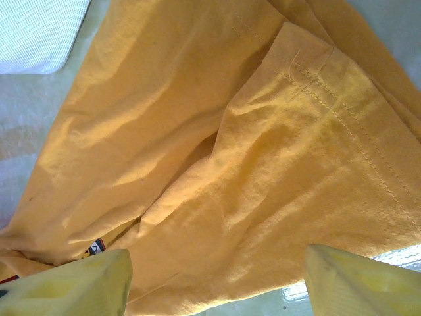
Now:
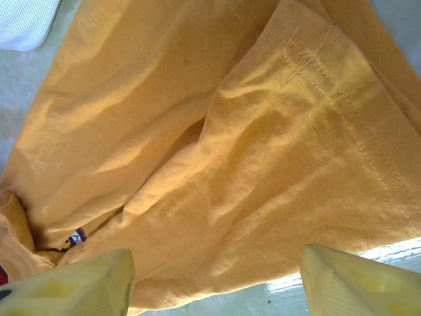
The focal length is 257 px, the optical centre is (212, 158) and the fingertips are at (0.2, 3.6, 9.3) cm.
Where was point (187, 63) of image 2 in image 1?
[198, 82]
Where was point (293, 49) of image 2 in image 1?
[296, 69]
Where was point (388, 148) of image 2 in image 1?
[392, 156]
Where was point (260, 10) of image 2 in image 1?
[264, 33]
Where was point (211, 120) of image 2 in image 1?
[223, 135]
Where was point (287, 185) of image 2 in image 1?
[297, 193]
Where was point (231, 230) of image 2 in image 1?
[245, 238]
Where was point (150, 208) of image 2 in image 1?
[166, 218]
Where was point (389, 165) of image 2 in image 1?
[393, 173]
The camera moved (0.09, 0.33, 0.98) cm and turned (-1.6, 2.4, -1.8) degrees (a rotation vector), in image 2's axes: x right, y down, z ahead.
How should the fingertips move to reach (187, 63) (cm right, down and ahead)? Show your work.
Same point in image 1: (198, 82)
Lens distortion: small
Corrected for the turn = (198, 82) rotated by (1.6, -2.4, 1.8) degrees = (190, 73)
Disparity in y = 73 - 63 = 10 px
Pixels from centre = 73 - 158 = -85 px
Depth = (focal length * move down - pixels from centre * move ahead) / disparity = (257 * 0.33 - (-85) * 0.98) / 10 = (84.81 - (-83.3)) / 10 = 168.11 / 10 = 16.8 cm
Right of the camera = (x - centre x) * depth / focal length = (187 - 212) * 16.8 / 257 = -1.6 cm
Down from the camera = (y - centre y) * depth / focal length = (63 - 158) * 16.8 / 257 = -6.2 cm
Offset = (right, down, depth) - fingertips = (-1.6, -6.2, 16.8) - (0.2, 3.6, 9.3) = (-1.8, -9.8, 7.5) cm
Between the fingers? no
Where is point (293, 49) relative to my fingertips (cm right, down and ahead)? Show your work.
Same point in image 1: (296, 69)
Lens distortion: small
Corrected for the turn = (296, 69) rotated by (1.6, -2.4, 1.8) degrees = (288, 65)
Disparity in y = 65 - 49 = 16 px
Pixels from centre = 65 - 158 = -93 px
Depth = (focal length * move down - pixels from centre * move ahead) / disparity = (257 * 0.33 - (-93) * 0.98) / 16 = (84.81 - (-91.14)) / 16 = 175.95 / 16 = 11.0 cm
Right of the camera = (x - centre x) * depth / focal length = (293 - 212) * 11.0 / 257 = 3.5 cm
Down from the camera = (y - centre y) * depth / focal length = (49 - 158) * 11.0 / 257 = -4.7 cm
Offset = (right, down, depth) - fingertips = (3.5, -4.7, 11.0) - (0.2, 3.6, 9.3) = (3.3, -8.3, 1.7) cm
Between the fingers? no
